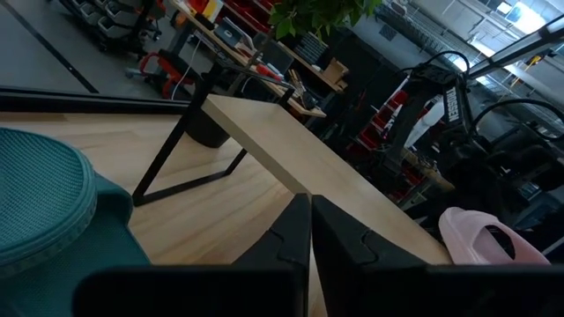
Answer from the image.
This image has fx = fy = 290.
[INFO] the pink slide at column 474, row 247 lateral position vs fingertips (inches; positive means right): +9
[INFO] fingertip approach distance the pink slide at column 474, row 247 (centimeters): 19
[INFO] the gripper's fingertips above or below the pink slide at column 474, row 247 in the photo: above
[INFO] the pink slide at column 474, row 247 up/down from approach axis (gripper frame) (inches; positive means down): +6
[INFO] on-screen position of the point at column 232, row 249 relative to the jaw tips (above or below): below
